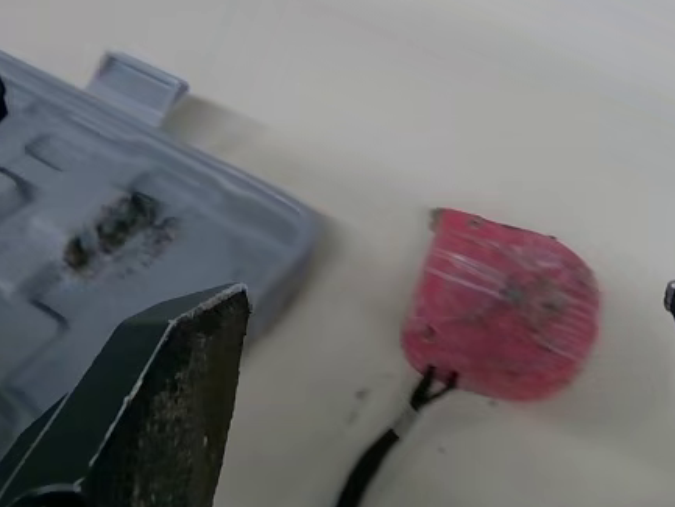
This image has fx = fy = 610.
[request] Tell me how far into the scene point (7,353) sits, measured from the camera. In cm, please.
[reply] About 19.0cm from the camera.
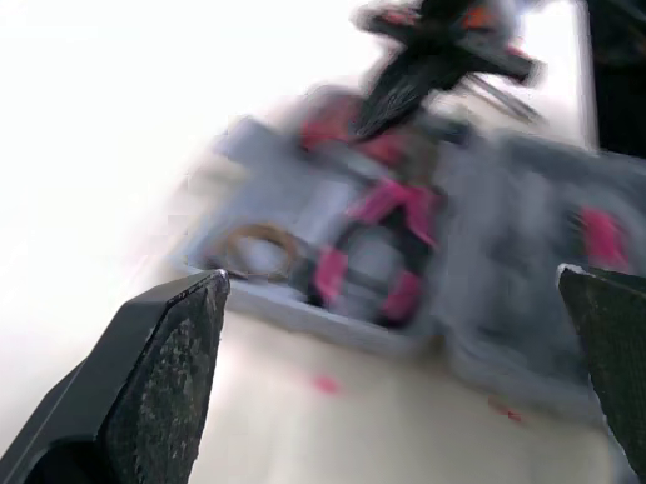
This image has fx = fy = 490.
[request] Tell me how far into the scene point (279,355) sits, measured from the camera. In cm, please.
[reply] About 21.9cm from the camera.
